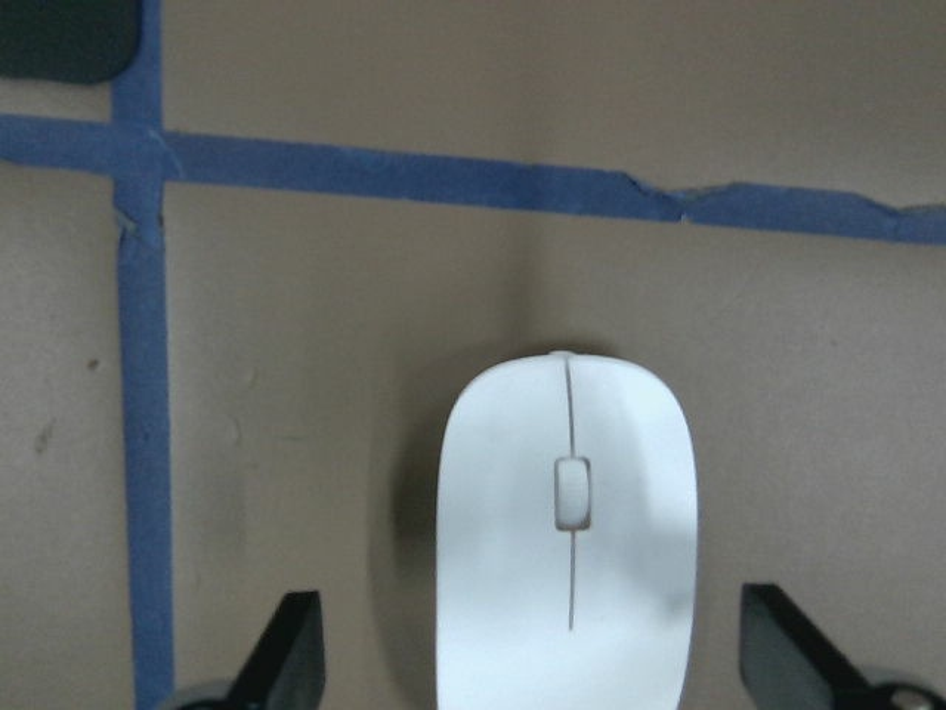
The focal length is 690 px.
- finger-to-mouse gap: 4 centimetres
